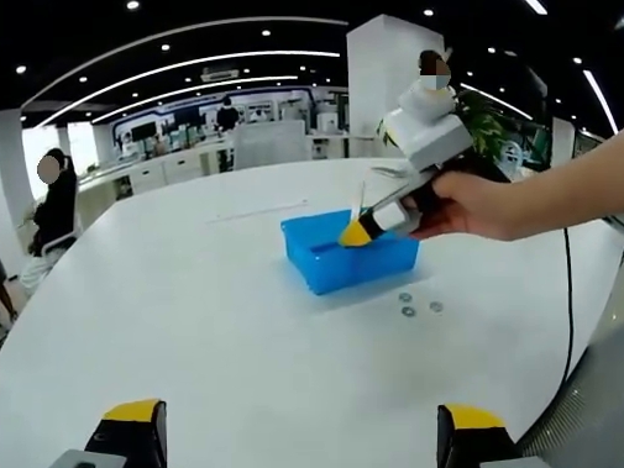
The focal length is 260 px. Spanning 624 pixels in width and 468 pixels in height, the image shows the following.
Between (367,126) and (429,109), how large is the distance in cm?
310.0

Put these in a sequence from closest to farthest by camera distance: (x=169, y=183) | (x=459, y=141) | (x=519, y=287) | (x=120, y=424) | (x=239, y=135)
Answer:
(x=120, y=424)
(x=459, y=141)
(x=519, y=287)
(x=239, y=135)
(x=169, y=183)

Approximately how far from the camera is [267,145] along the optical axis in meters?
1.619

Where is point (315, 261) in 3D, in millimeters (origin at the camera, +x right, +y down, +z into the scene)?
(4, 29, 275)

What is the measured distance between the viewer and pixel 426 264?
360 mm

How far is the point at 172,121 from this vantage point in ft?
14.700

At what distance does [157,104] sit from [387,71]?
447.4 cm

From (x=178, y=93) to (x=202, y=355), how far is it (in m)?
5.652

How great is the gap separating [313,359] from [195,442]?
0.129 meters

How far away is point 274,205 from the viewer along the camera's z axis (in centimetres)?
60.4

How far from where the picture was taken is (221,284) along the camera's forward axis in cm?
33.0

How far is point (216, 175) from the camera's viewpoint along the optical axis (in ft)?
3.266

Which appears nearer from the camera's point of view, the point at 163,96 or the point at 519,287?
the point at 519,287

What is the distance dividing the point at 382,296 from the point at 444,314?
7.8cm

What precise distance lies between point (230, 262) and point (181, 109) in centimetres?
530.5

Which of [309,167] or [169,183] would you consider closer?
[309,167]

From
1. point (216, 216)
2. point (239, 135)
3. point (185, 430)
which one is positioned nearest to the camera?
point (185, 430)

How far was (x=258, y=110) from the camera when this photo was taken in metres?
4.728

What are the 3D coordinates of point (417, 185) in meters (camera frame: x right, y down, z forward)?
(0.096, -0.047, 0.224)

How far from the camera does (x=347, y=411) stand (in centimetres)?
16.8

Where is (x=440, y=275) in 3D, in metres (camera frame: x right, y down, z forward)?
(0.181, 0.053, 0.333)

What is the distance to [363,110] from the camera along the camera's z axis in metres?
2.981

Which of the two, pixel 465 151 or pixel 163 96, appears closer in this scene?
pixel 465 151
